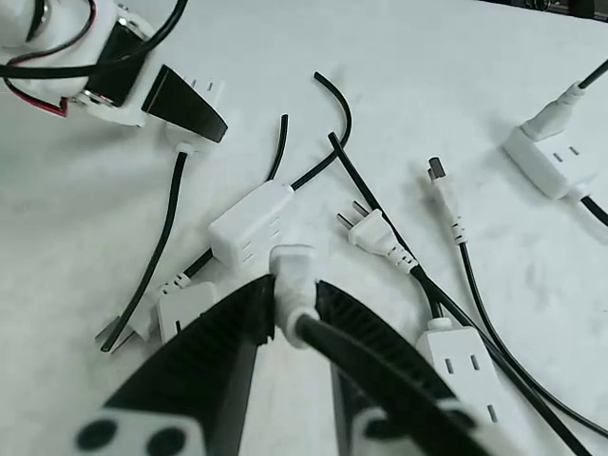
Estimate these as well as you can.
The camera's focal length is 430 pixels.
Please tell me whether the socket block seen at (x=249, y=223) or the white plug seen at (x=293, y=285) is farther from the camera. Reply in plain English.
The socket block, by depth.
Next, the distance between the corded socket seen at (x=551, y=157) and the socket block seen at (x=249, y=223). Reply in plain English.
Estimated: 17.9 cm.
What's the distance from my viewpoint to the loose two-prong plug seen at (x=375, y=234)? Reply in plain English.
Roughly 23.8 cm.
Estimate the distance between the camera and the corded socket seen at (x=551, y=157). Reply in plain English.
Its depth is about 25.2 cm.
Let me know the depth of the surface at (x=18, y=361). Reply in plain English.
It's roughly 22.1 cm from the lens.
